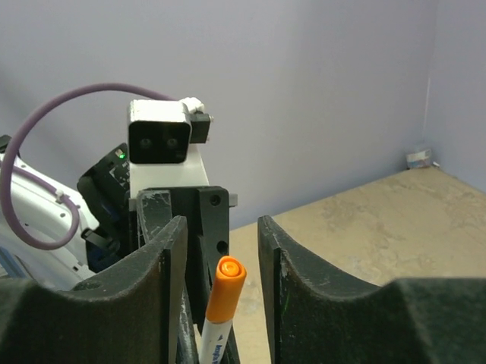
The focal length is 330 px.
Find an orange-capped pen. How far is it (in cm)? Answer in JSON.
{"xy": [231, 271], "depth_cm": 12.6}
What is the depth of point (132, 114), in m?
0.209
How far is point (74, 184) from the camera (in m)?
0.694
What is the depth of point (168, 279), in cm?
9.8
